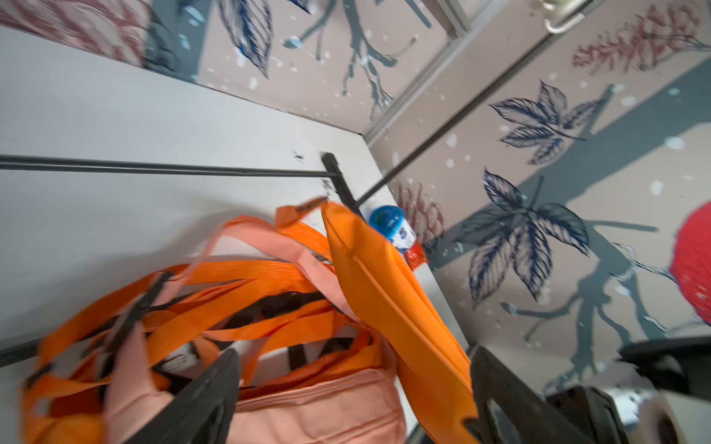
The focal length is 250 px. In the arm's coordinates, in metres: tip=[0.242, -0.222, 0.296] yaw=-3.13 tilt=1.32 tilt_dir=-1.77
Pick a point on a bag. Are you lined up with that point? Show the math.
Bag: pixel (334, 401)
Spot straight below the gripper: (173, 431)
Gap right in the image ~ 0.140 m
Gap up in the image ~ 0.028 m
Image right, in the arm's axes = (cos(yaw), sin(yaw)) = (cos(-3.13), sin(-3.13)) = (-1.000, -0.012)
Image up, in the arm's axes = (-sin(yaw), cos(yaw)) = (0.012, -1.000)
Move = gap right * image right + gap up * image up = 0.140 * (-1.000, -0.012) + 0.028 * (0.012, -1.000) = (-0.140, -0.030) m
New position = tip + move = (0.242, -0.222) + (-0.140, -0.030) = (0.102, -0.252) m
Length of the move = sqrt((-0.140)**2 + (-0.030)**2) = 0.143 m
Lined up (within 0.02 m)? 0.143 >= 0.02, so no
